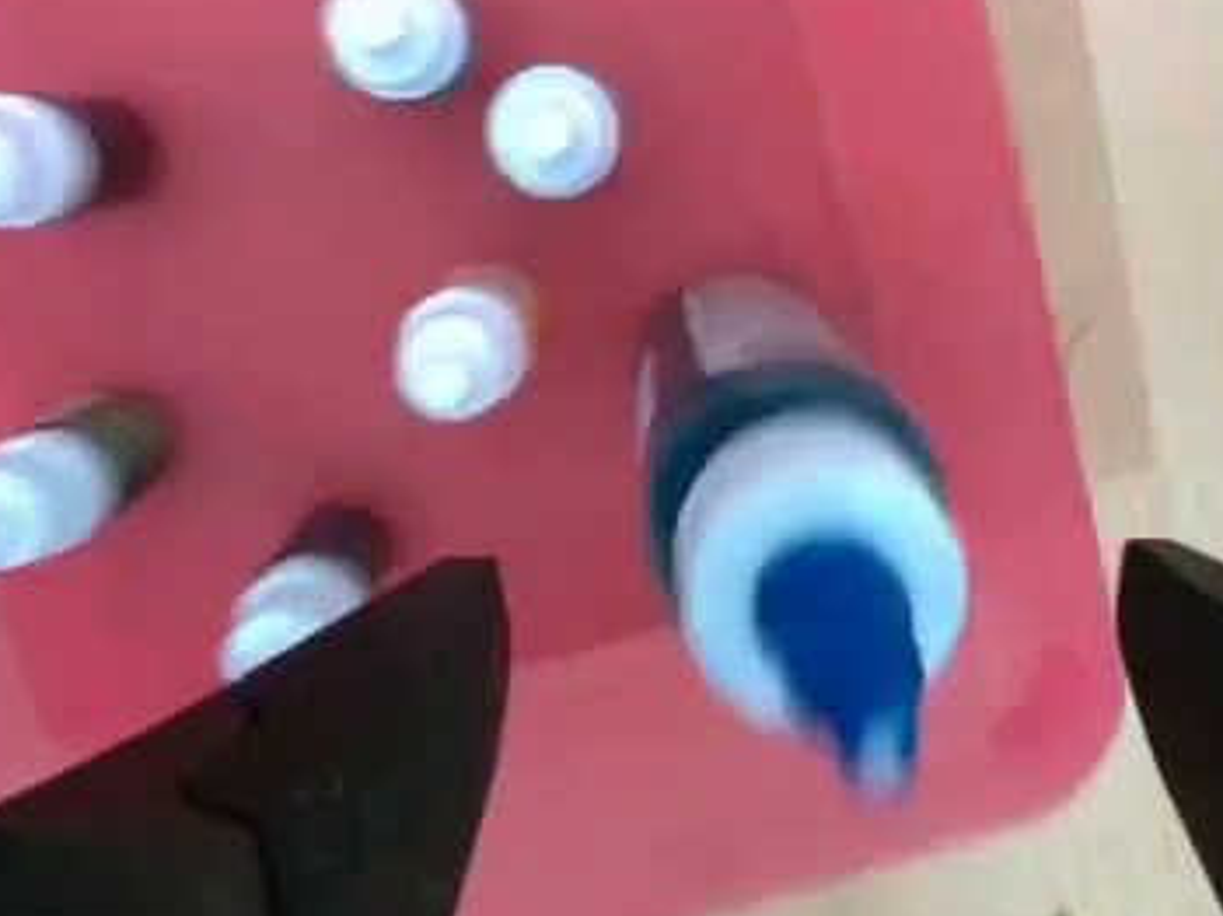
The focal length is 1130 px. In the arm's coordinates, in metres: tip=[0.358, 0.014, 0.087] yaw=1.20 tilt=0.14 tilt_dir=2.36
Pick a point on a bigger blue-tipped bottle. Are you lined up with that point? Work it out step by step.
Bigger blue-tipped bottle: pixel (794, 543)
Spot straight below the gripper: (821, 581)
Offset right in the image ~ -0.003 m
Offset up in the image ~ 0.004 m
Image right, in the arm's axes = (cos(yaw), sin(yaw)) = (cos(1.20), sin(1.20)) = (0.362, 0.932)
Image up, in the arm's axes = (-sin(yaw), cos(yaw)) = (-0.932, 0.362)
Move = offset right * image right + offset up * image up = -0.003 * (0.362, 0.932) + 0.004 * (-0.932, 0.362) = (-0.005, -0.001) m
New position = tip + move = (0.358, 0.014) + (-0.005, -0.001) = (0.353, 0.013) m
Distance to move = sqrt((-0.005)**2 + (-0.001)**2) = 0.005 m
Lined up (within 0.02 m)? 0.005 < 0.02, so yes
